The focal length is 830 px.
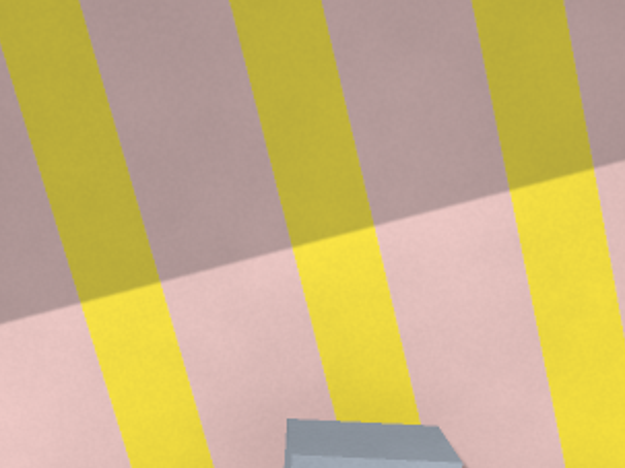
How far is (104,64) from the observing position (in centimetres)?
14.9

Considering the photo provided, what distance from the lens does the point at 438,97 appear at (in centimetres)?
15.4

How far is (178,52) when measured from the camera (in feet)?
0.49

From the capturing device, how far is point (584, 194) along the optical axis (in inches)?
6.21

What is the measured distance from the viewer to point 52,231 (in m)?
0.15

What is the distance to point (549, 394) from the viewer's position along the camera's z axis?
6.36 inches

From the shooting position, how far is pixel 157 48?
0.15m
